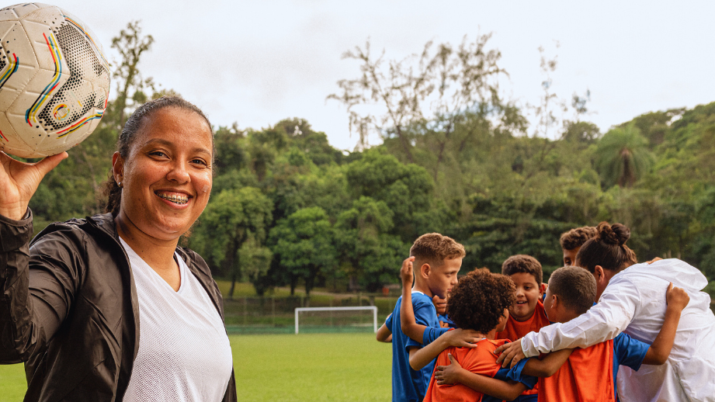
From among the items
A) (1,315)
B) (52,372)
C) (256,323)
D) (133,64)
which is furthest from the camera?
(256,323)

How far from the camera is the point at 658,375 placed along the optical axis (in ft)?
10.8

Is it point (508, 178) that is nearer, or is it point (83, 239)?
point (83, 239)

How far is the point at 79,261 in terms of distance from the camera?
1.51 m

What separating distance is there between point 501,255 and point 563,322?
93.3 feet

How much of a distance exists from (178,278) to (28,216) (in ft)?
2.18

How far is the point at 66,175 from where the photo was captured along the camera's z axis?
30549 millimetres

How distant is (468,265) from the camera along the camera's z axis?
30.9 metres

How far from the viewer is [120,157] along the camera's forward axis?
1905 millimetres

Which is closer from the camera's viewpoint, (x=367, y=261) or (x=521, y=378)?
(x=521, y=378)

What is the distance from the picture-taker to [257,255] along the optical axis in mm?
32639

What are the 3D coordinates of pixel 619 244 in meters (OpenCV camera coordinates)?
(1.45, 0.24, 3.70)

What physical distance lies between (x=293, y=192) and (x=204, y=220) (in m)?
5.11

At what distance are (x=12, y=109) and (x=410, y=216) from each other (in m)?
32.6

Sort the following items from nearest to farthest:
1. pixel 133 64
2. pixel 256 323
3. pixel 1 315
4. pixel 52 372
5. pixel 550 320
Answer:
pixel 1 315 → pixel 52 372 → pixel 550 320 → pixel 133 64 → pixel 256 323

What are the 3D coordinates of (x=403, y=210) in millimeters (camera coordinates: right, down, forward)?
(2338, 493, 33800)

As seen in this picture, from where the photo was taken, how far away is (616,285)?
3236mm

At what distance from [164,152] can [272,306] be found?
31.0 metres

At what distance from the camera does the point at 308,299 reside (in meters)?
32.7

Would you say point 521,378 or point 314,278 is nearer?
point 521,378

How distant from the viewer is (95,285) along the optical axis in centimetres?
151

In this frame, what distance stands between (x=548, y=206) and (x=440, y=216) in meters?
5.25

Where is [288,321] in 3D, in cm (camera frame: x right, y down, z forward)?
(-335, 583, 3181)
